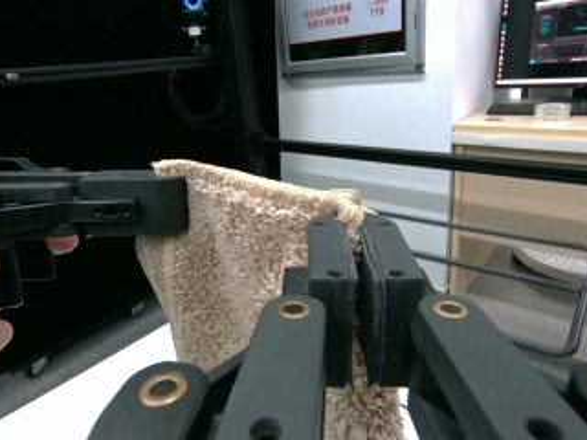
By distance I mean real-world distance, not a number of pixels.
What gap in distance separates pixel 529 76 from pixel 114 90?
147.8 centimetres

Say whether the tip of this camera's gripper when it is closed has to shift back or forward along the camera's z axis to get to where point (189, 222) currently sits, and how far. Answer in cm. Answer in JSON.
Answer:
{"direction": "forward", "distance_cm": 6.2}

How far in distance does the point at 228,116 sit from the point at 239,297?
154.4 centimetres

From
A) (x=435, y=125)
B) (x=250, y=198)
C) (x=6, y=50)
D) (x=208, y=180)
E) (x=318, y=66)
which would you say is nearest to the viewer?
(x=250, y=198)

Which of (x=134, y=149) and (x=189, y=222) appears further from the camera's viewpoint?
(x=134, y=149)

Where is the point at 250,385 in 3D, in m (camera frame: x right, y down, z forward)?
(-0.005, 0.021, 0.052)

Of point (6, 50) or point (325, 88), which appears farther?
point (325, 88)

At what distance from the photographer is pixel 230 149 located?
67.13 inches

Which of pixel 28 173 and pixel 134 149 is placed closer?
pixel 28 173

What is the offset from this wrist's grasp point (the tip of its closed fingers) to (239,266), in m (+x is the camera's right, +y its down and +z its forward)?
(-0.035, 0.011, 0.041)

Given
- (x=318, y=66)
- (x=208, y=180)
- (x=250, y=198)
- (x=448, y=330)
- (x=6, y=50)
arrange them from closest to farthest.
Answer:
(x=448, y=330) → (x=250, y=198) → (x=208, y=180) → (x=6, y=50) → (x=318, y=66)

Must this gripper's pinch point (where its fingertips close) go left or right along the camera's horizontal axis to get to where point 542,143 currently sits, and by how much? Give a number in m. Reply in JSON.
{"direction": "right", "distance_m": 0.715}

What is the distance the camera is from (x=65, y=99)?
121.0cm

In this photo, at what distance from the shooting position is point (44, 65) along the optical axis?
1157mm

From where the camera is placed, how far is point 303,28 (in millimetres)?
1538

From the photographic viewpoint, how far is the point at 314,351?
58 millimetres

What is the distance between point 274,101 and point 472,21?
0.719 meters

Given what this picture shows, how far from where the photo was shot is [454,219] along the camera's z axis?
142.7cm

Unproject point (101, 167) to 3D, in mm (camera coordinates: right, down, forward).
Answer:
(-622, -171, 1330)

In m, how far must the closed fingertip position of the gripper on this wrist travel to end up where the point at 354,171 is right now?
1.546

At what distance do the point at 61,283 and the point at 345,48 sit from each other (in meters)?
1.355

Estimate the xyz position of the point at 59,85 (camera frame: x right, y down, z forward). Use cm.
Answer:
(-67.8, -39.3, 119.0)

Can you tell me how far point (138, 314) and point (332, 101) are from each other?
4.072 ft

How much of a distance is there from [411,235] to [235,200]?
149.2cm

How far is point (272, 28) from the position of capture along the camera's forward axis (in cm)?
135.3

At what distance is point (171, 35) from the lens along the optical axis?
1.417 m

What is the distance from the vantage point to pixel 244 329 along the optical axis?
164 mm
